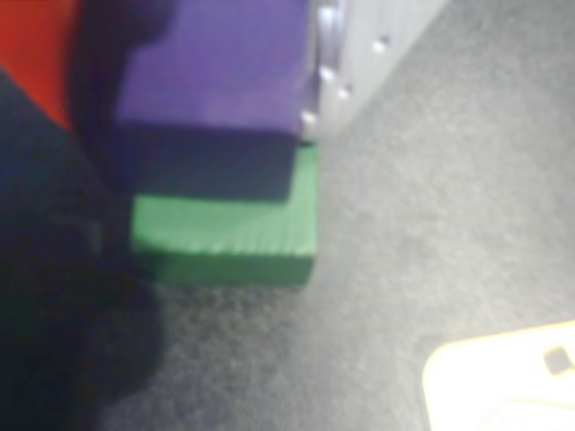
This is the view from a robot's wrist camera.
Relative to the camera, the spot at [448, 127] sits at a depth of 61mm.
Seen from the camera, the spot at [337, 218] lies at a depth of 58mm.
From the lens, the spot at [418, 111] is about 61mm away.
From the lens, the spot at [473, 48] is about 63mm away.
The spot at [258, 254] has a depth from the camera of 49mm.
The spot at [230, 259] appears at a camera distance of 50mm.
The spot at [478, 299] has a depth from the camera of 56mm.
